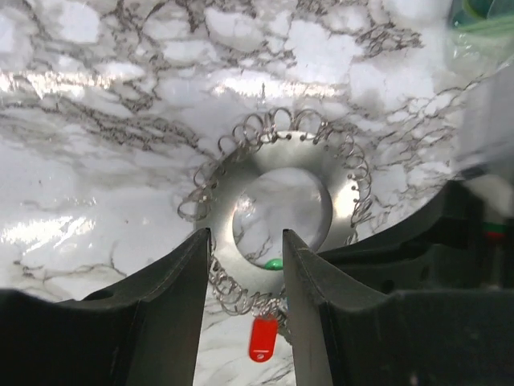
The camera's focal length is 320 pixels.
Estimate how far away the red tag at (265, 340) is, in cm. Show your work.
True span ≈ 2.3 cm
Opposite edges: (250, 338), (275, 342)
Apparent span = √((275 − 250)² + (342 − 338)²) = 25 px
Distance from the camera = focal length × true span ÷ apparent span = 320 × 2.3 ÷ 25 = 29.4 cm
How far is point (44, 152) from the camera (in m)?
0.181
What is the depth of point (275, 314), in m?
0.280
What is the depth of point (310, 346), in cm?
6.6
